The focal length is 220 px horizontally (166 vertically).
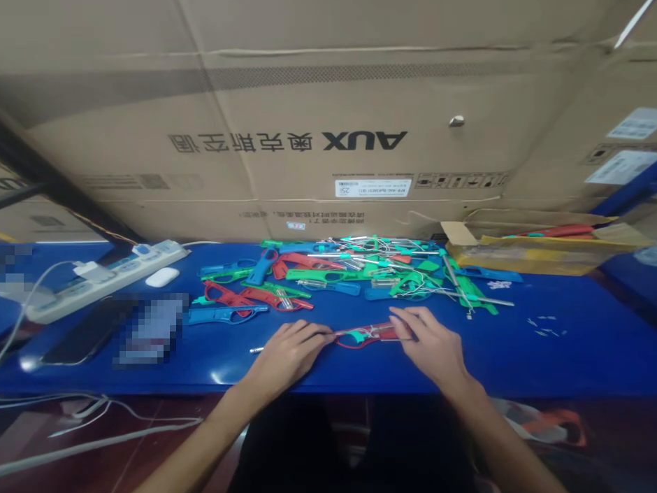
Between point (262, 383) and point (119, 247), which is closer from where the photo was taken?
point (262, 383)

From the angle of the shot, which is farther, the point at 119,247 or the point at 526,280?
the point at 119,247

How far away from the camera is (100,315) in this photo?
15.76 inches

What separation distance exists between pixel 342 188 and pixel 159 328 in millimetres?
491

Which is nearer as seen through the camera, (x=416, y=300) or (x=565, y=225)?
(x=416, y=300)

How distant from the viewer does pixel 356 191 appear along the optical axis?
17.36 inches

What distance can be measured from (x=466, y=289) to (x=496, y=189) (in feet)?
0.900

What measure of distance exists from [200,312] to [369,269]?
356 millimetres

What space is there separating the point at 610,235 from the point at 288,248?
2.325ft

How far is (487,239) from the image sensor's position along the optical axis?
0.418 meters

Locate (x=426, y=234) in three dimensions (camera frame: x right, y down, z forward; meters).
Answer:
(0.249, -0.039, 0.557)

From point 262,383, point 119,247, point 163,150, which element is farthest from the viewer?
point 119,247

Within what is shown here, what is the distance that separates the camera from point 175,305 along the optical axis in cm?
44.9

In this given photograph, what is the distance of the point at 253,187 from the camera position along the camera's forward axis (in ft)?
1.491

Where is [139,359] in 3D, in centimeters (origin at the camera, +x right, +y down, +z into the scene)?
(-28.4, 22.6, 35.3)

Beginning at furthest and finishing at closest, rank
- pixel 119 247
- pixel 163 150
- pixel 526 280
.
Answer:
pixel 119 247, pixel 526 280, pixel 163 150

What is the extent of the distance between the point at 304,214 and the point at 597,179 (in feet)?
1.919

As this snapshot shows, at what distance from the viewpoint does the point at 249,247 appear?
591 mm

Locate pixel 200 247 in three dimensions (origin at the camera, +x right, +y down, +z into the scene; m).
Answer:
(-0.333, 0.003, 0.598)

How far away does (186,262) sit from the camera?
0.558 m

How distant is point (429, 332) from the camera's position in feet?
1.023

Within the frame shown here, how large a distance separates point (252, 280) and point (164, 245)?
0.877 ft

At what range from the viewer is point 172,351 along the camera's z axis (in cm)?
47.1
